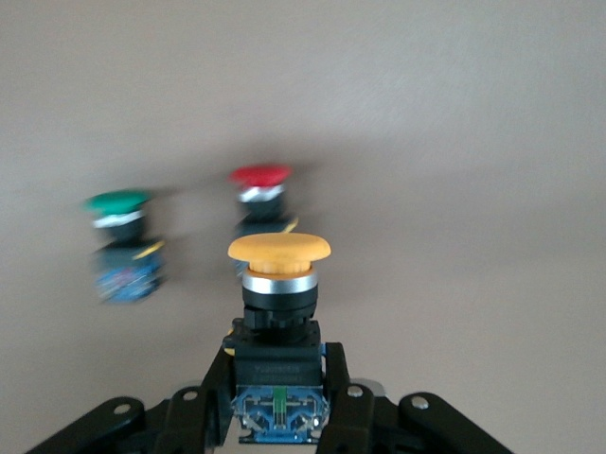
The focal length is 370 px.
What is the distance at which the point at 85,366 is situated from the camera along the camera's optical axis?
0.325 metres

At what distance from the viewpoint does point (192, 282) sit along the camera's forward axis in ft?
0.986

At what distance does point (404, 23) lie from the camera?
24.5 cm

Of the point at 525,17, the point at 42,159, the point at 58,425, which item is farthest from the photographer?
the point at 58,425

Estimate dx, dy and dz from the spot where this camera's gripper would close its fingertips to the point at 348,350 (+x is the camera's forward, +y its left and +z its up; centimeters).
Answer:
(14.7, -4.8, -4.4)

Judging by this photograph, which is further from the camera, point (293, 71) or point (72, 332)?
point (72, 332)

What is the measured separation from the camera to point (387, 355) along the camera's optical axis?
1.016 feet

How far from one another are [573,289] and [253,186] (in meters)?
0.263

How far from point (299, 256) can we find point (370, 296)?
0.178 metres

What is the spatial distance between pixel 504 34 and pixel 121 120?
27.6 centimetres

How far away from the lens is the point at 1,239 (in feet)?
0.977

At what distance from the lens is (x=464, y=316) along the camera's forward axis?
0.298 metres

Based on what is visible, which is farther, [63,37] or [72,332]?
[72,332]

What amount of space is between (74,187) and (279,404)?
246mm

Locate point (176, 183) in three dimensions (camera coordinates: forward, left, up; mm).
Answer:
(280, 99, 34)

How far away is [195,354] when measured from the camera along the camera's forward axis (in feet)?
1.041

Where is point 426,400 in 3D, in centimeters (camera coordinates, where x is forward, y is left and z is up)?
(10.7, -3.6, -5.1)

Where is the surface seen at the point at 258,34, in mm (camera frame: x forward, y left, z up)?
(251, 33, 134)

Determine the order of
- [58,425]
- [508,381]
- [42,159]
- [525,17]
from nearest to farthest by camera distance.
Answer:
[525,17] < [42,159] < [508,381] < [58,425]

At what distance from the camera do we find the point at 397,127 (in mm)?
263

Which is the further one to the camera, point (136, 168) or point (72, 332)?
point (72, 332)

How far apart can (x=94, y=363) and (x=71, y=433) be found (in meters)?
0.268

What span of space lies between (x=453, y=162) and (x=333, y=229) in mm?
101

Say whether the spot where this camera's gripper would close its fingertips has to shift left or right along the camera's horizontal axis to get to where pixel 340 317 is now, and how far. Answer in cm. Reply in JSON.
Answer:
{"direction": "right", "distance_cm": 4.0}

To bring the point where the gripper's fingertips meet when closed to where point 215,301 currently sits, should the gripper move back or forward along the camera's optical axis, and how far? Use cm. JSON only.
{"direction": "forward", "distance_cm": 14.0}

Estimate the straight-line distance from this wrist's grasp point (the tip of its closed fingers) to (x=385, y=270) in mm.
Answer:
150

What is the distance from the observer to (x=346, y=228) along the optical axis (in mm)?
283
